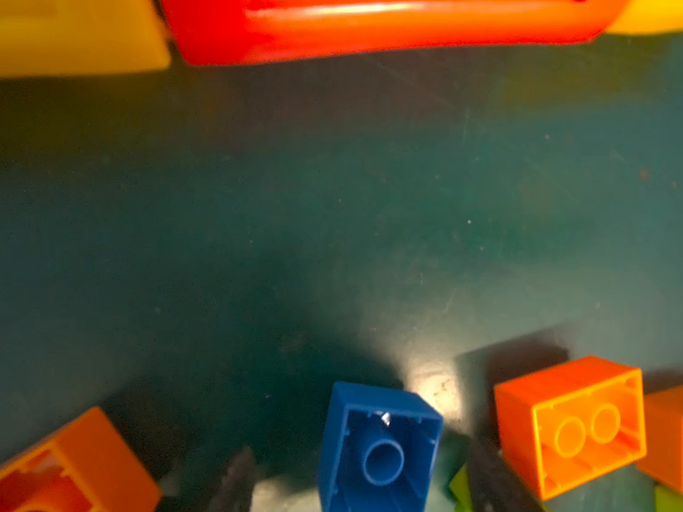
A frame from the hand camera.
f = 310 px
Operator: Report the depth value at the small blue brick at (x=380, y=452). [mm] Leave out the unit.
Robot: 95
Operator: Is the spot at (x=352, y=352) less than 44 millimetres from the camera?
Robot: No
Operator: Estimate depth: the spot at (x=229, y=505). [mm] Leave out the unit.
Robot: 69
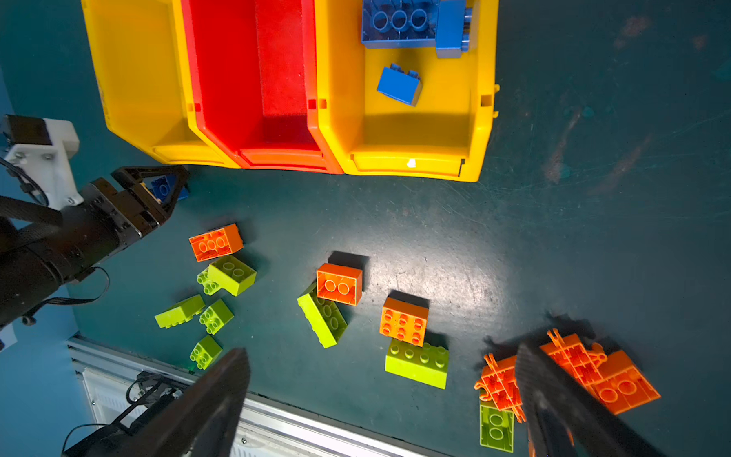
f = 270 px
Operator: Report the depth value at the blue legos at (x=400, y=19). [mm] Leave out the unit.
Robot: 214
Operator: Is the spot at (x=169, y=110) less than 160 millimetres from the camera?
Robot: No
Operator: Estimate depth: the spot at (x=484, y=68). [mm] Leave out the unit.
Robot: 158
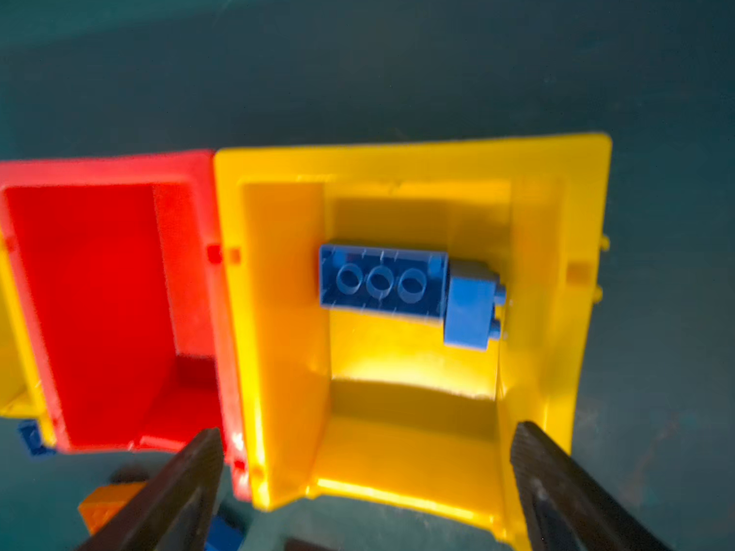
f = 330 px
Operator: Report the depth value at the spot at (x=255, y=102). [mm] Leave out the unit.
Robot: 181
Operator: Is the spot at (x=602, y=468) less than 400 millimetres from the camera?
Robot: Yes
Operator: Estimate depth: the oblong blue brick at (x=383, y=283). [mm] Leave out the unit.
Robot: 167
